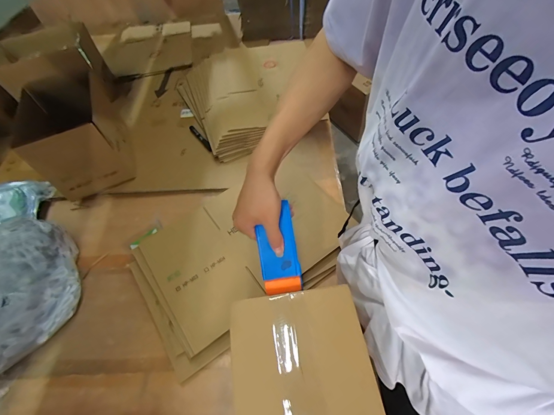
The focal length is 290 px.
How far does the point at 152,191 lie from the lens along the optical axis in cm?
78.2

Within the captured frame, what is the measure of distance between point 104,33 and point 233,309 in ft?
5.060

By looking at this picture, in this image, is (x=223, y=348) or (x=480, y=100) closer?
(x=480, y=100)

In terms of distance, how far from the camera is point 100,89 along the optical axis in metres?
0.974

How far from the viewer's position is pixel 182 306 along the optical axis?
1.912 ft

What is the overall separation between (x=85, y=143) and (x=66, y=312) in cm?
37.5

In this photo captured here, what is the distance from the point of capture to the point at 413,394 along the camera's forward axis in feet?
1.273

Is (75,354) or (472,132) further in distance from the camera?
(75,354)

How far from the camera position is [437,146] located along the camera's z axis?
0.214m

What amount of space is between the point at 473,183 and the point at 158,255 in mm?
619

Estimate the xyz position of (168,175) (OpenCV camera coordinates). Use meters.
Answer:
(-0.300, -0.087, 0.798)

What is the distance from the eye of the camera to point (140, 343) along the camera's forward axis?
573 mm

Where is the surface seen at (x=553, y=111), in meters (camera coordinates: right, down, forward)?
(0.137, -0.048, 0.144)

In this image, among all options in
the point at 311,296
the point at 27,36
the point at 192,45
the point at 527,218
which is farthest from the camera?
the point at 192,45

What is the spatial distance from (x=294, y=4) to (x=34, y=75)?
2.973 ft

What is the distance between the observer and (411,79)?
230mm

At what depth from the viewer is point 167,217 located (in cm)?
72.5

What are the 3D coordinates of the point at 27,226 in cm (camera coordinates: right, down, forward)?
(-55.0, 4.2, 63.9)

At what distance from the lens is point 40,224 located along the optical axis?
65.1 centimetres

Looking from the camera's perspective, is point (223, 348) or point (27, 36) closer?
point (223, 348)

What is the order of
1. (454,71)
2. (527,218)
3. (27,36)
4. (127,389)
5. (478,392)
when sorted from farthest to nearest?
(27,36) > (127,389) > (478,392) > (454,71) > (527,218)

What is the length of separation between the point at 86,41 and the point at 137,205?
2.207 ft

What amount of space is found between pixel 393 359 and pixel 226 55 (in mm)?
1074
